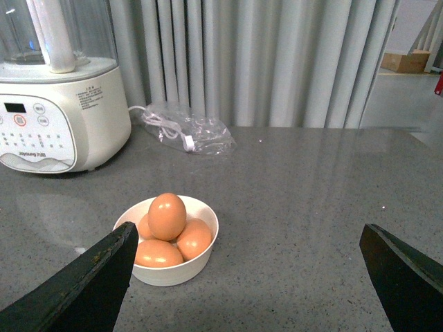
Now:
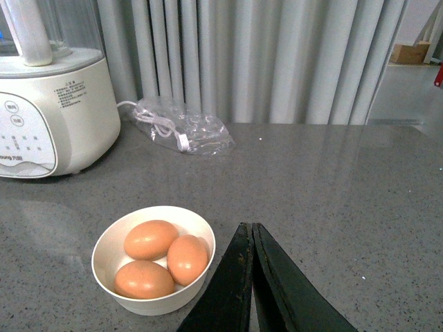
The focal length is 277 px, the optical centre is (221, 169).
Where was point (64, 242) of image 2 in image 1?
[83, 228]
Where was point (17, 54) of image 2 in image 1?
[44, 62]
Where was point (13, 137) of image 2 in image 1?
[39, 135]
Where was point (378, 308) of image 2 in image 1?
[361, 282]
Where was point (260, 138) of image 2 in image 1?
[260, 140]
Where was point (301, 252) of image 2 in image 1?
[295, 237]
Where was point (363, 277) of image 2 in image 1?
[350, 258]
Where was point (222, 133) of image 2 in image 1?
[225, 134]
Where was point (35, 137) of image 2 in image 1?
[58, 136]
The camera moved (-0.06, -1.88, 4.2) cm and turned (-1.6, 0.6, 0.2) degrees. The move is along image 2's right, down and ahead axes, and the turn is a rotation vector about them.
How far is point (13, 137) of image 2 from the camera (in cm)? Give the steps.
Match in image 1: (39, 135)
Lens distortion: small
With the camera's turn undone = (39, 135) rotated by (1.6, -0.6, -0.2) degrees = (34, 128)
Disparity in x = 34 - 13 = 21 px
Pixels from centre = 34 - 221 = -187 px
Depth = (focal length × move right - pixels from centre × move ahead) / disparity = (277 × (-0.06) - (-187) × 4.2) / 21 = (-16.62 - (-785.4)) / 21 = 768.78 / 21 = 36.6 cm
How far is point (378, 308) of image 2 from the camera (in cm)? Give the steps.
Match in image 1: (361, 282)
Lens distortion: small
With the camera's turn undone = (361, 282) rotated by (1.6, -0.6, -0.2) degrees = (356, 272)
Disparity in y = 272 - 308 = -36 px
Pixels from centre = 272 - 169 = 103 px
Depth = (focal length × move down - pixels from centre × move ahead) / disparity = (277 × (-1.88) - 103 × 4.2) / (-36) = (-520.76 - 432.6) / (-36) = -953.36 / (-36) = 26.5 cm
